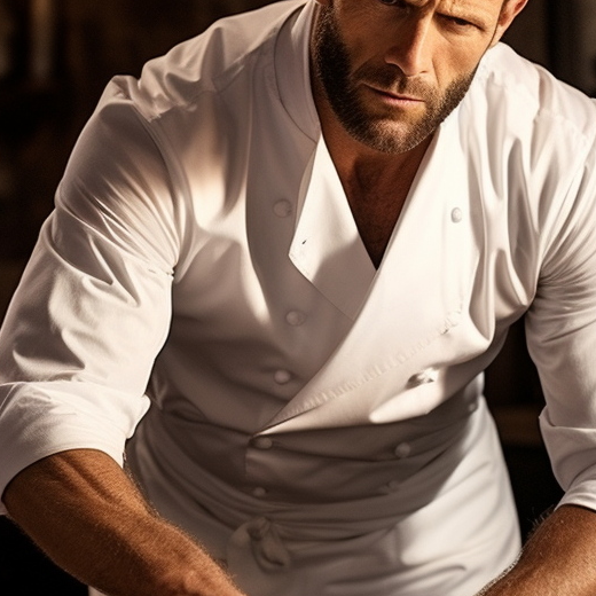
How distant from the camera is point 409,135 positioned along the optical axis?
1858 millimetres

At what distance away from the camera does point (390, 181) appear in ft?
6.66

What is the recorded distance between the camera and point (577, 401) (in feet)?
6.56

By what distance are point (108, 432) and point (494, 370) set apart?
7.93 ft

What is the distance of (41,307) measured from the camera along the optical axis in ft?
5.86

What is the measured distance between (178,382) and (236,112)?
0.33m

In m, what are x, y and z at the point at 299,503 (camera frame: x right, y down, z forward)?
(0.00, 0.24, 2.11)

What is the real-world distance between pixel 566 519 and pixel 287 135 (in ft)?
1.74

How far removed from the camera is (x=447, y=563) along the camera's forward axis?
2.18 metres

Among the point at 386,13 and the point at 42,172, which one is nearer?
the point at 386,13

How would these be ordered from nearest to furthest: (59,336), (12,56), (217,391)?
(59,336) < (217,391) < (12,56)

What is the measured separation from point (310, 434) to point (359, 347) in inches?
5.5

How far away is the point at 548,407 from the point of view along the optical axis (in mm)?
2061

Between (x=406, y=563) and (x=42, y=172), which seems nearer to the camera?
(x=406, y=563)

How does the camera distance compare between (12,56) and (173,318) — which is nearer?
(173,318)

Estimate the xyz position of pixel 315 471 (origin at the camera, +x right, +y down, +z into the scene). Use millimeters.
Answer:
(21, 203, 2086)

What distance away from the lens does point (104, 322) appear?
1.79 meters

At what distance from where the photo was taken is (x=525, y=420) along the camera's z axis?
383 cm

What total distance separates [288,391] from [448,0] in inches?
19.4

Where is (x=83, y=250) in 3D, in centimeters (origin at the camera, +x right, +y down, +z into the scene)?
(-22, -5, 185)

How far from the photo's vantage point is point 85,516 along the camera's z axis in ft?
5.27

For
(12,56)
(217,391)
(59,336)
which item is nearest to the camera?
(59,336)

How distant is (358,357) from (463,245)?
18 cm
